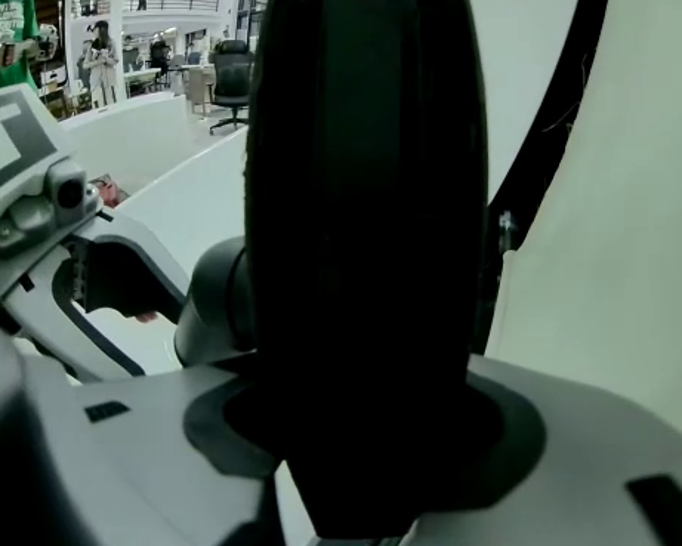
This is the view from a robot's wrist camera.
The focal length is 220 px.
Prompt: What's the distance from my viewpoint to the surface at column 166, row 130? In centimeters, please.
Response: ~153.6 centimeters.

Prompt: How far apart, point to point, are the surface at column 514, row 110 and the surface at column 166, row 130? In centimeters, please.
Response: ~253.7 centimeters.

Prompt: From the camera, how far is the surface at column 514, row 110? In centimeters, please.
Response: ~16.5 centimeters.

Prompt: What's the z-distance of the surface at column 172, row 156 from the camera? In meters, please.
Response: ~1.694 meters.

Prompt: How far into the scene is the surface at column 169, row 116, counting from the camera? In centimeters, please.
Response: ~149.0 centimeters.

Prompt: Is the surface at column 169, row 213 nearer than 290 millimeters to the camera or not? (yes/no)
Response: No.

